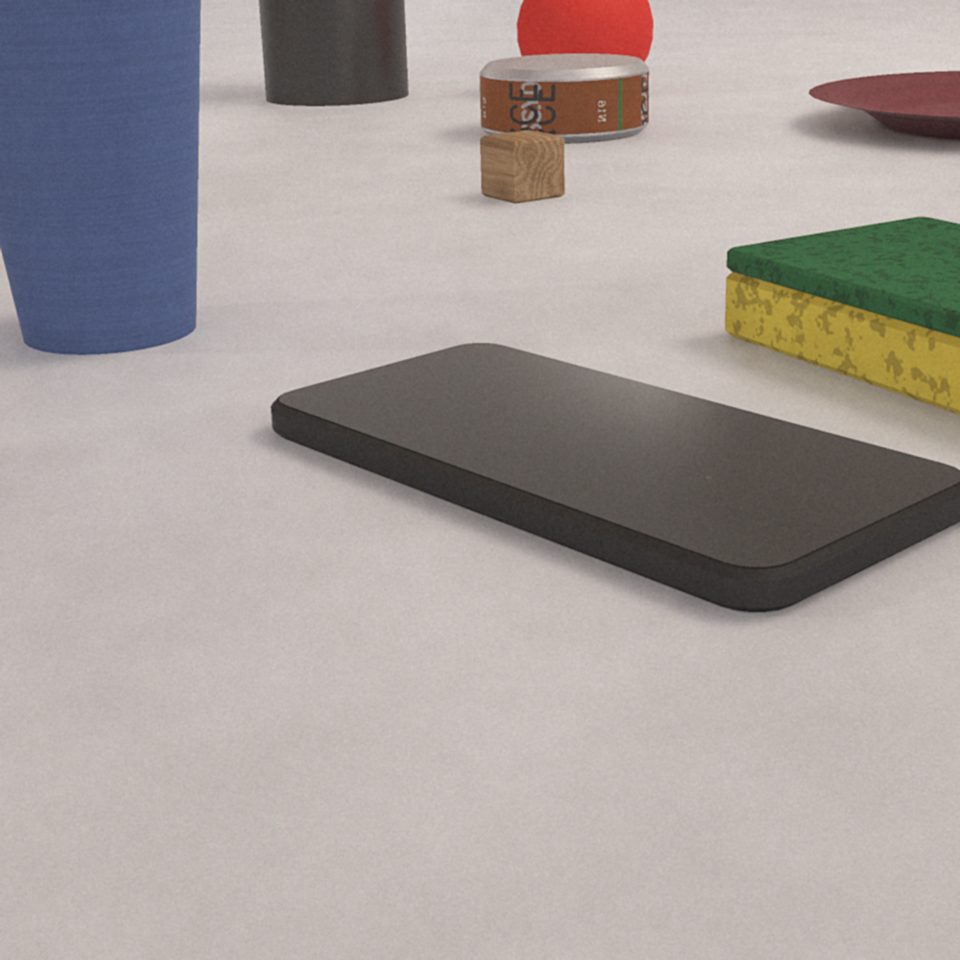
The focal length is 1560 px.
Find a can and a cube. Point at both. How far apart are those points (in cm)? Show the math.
Can: pixel (565, 96), depth ≈ 74.5 cm
Cube: pixel (522, 166), depth ≈ 61.1 cm
Difference in the image plane ≈ 6.5 cm
Depth difference = 74.5 - 61.1 = 13.4 cm
Distance = √(difference in the image plane² + depth difference²) = √(6.5² + 13.4²) = 14.9 cm
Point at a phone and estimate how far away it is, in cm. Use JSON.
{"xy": [630, 470], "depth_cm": 30.7}
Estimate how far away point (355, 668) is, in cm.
24.9
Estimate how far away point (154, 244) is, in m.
0.42
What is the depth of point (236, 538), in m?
0.30
